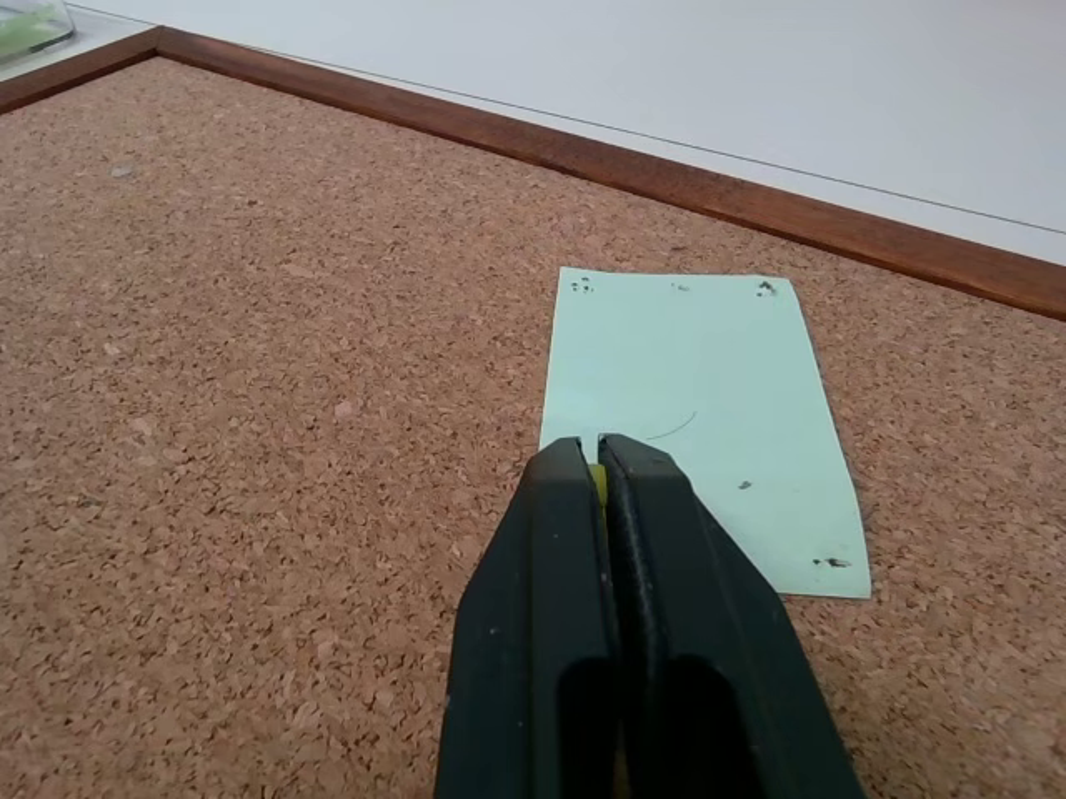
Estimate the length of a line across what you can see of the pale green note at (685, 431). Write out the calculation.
Actual size ≈ 5.3 cm
Opposite edges: (542, 425), (837, 438)
Size in pixels = √((837 − 542)² + (438 − 425)²) = 295 px
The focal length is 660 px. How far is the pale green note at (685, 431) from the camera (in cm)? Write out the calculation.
Depth = focal length × actual size / size in pixels = 660 × 5.3 / 295 = 11.9 cm
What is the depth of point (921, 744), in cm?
8.4
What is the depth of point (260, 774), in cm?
8.1
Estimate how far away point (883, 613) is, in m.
0.096
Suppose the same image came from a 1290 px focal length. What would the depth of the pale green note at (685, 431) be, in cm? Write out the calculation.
Depth = focal length × actual size / size in pixels = 1290 × 5.3 / 295 = 23.2 cm
